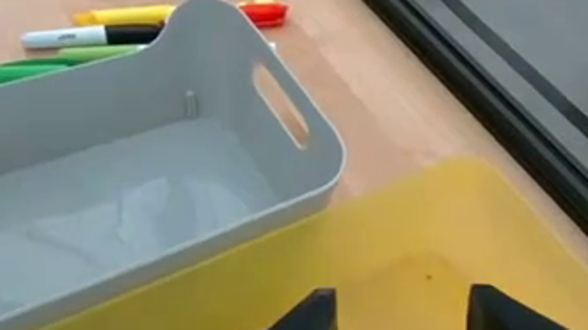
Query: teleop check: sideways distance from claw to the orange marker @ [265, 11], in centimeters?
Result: 6.6 cm to the left.
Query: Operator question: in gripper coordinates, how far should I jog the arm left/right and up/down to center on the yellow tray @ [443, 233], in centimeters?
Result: 4.2 cm to the right, then 6.1 cm down.
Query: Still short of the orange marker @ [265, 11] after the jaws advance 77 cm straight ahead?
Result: No.
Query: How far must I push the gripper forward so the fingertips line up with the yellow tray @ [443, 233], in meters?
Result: 0.184 m.
